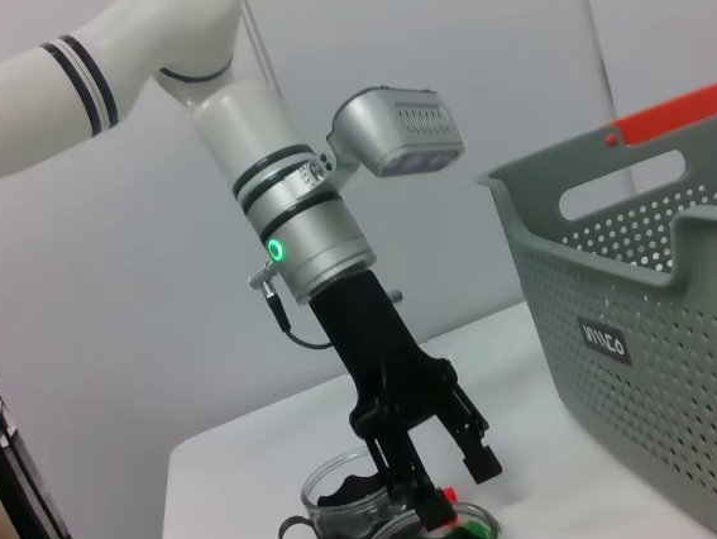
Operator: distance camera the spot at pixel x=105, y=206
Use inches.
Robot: About 31.5 in
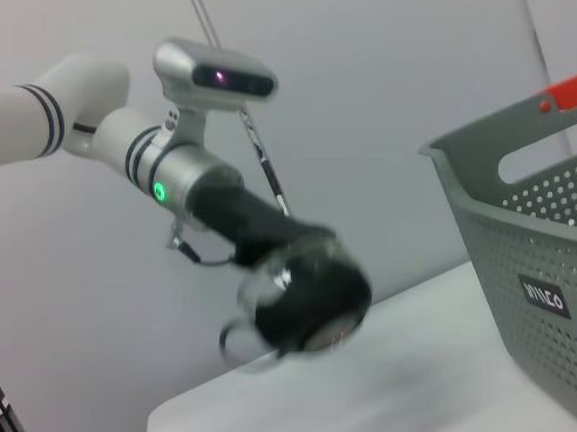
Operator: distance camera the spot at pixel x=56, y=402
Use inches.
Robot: About 33.7 in
